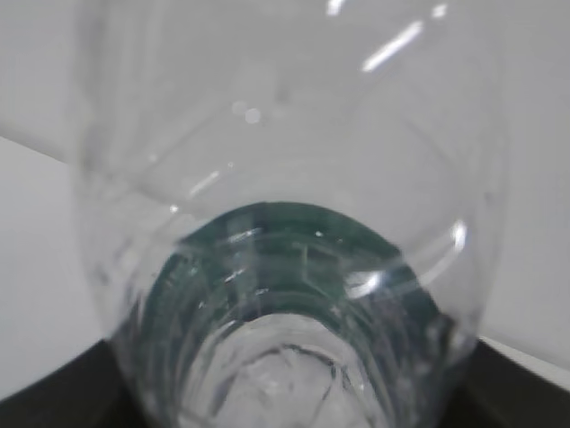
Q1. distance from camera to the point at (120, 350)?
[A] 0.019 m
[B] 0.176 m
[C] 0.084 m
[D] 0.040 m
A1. [C] 0.084 m

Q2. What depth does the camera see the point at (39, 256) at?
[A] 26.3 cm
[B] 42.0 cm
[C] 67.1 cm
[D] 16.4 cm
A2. [B] 42.0 cm

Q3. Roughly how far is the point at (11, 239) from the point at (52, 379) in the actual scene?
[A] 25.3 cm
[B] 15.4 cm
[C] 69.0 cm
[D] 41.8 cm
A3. [D] 41.8 cm

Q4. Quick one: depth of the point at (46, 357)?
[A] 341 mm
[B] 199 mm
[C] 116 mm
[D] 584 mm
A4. [A] 341 mm

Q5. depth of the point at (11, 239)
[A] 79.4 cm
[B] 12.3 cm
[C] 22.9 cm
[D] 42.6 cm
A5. [D] 42.6 cm

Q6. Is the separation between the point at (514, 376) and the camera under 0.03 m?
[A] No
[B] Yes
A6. [A] No

